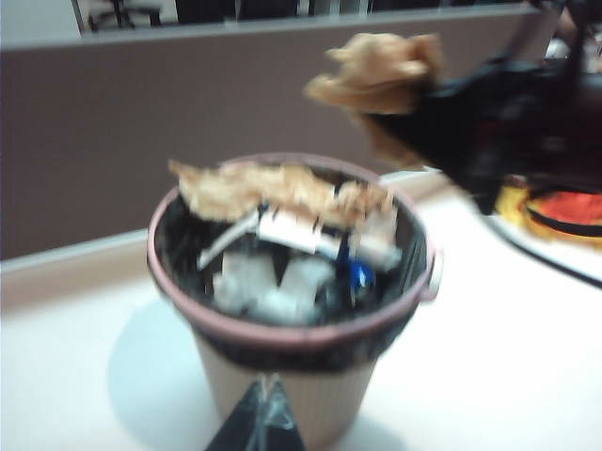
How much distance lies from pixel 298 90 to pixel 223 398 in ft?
1.536

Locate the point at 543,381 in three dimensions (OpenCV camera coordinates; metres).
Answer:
(0.308, 0.203, 0.564)

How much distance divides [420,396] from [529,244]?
40.4cm

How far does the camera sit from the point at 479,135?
210 mm

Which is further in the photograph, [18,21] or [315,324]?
[18,21]

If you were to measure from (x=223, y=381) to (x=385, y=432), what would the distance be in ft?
0.719

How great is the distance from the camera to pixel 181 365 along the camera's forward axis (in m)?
0.563

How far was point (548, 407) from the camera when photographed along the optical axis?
53.5 cm

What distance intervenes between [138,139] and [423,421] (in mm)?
537

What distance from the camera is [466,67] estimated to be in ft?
2.705

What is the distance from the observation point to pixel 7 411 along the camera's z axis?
0.504m

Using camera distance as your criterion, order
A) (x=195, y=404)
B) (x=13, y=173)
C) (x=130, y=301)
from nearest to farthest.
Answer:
(x=195, y=404)
(x=13, y=173)
(x=130, y=301)

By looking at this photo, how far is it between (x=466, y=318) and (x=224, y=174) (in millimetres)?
432

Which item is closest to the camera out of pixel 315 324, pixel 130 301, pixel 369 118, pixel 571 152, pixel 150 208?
pixel 571 152

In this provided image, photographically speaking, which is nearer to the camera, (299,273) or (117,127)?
(299,273)

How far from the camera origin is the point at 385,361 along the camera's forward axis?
0.579m

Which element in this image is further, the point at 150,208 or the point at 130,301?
the point at 150,208

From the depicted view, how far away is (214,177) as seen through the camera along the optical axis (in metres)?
0.423

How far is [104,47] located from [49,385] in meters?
0.426

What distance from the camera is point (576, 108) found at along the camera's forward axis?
193mm

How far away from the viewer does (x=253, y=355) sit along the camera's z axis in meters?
0.308

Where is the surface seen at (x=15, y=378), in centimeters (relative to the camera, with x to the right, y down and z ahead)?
(-37.0, 19.2, 53.9)

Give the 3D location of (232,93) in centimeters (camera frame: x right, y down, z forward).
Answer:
(-11.3, -19.8, 63.6)
